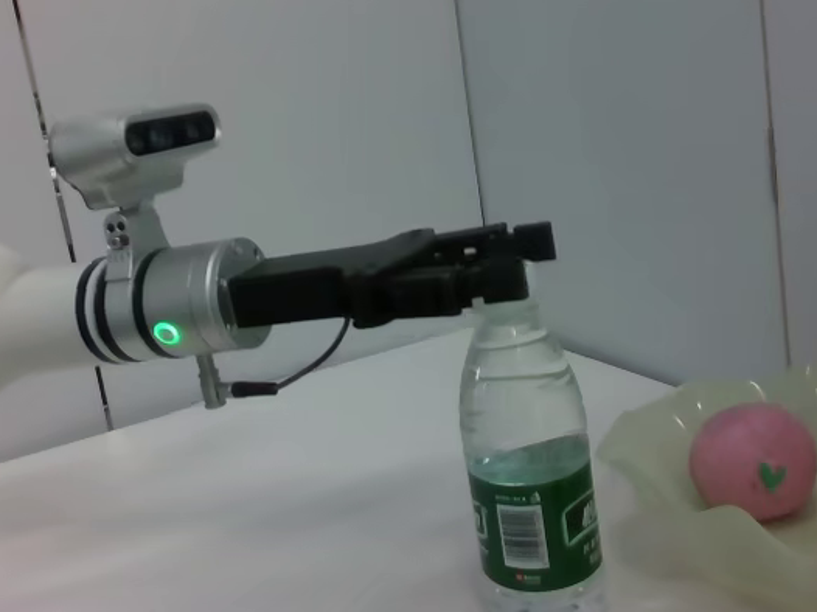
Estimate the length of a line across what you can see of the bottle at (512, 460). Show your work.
Physical size ≈ 5.7 cm
Endpoints: (467, 467), (589, 450)
Size in the image = √((589 − 467)² + (467 − 450)²) = 123 px
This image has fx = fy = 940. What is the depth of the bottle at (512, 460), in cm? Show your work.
Depth = focal length × physical size / size in the image = 940 × 5.7 / 123 = 43.6 cm
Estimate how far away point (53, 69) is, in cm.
79.4
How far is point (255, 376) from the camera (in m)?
0.91
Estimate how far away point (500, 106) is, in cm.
91.1
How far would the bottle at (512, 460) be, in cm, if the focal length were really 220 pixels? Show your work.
Depth = focal length × physical size / size in the image = 220 × 5.7 / 123 = 10.2 cm
